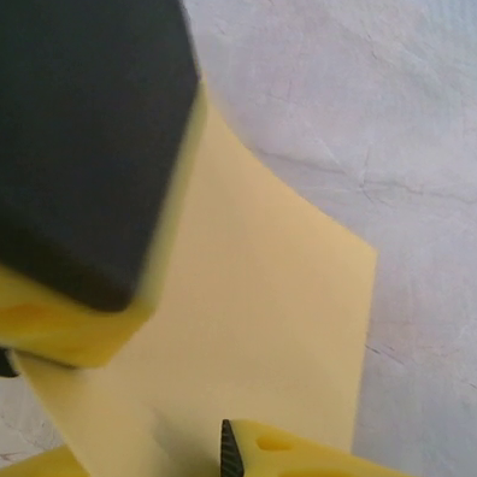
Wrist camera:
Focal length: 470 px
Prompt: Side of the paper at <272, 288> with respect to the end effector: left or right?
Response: Right

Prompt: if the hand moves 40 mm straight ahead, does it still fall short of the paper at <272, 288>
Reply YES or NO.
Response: YES

